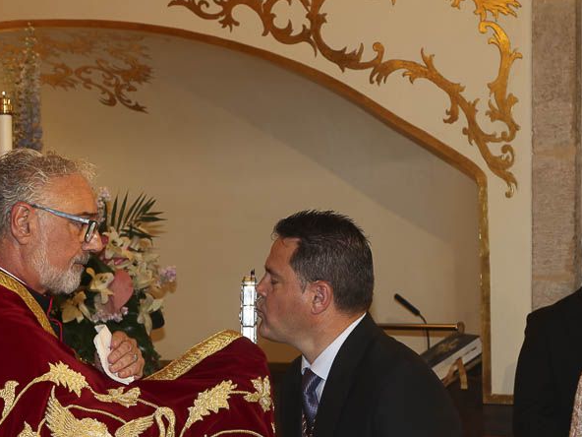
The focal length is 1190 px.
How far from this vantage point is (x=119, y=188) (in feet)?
27.1

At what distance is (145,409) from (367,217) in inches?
196

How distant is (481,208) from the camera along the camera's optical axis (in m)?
5.65

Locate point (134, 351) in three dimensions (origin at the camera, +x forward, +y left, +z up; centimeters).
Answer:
(281, 36, -31)

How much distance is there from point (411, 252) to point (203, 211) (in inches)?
59.9

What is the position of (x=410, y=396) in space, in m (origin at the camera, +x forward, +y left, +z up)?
(2.57, -0.26, -0.39)

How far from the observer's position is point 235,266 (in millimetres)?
7886

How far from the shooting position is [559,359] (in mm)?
4297

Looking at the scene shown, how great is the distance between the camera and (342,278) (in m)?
2.73

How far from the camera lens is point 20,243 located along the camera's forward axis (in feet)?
8.90

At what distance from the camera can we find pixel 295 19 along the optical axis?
6.05 meters

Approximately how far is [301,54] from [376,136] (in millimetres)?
1360

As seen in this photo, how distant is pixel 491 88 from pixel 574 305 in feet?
5.21

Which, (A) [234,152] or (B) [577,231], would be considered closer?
(B) [577,231]

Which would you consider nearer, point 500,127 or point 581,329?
point 581,329

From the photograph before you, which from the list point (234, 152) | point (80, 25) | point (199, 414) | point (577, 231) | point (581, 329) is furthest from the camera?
point (234, 152)

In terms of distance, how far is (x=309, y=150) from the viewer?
7541 mm

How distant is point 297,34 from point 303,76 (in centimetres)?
33

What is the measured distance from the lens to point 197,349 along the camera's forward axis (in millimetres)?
2719

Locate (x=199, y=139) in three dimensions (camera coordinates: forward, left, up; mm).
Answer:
(7793, 590, 510)

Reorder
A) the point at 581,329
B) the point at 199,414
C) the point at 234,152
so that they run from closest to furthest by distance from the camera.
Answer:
the point at 199,414
the point at 581,329
the point at 234,152

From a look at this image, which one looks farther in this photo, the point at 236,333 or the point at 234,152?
the point at 234,152

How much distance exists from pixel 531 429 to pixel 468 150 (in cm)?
180
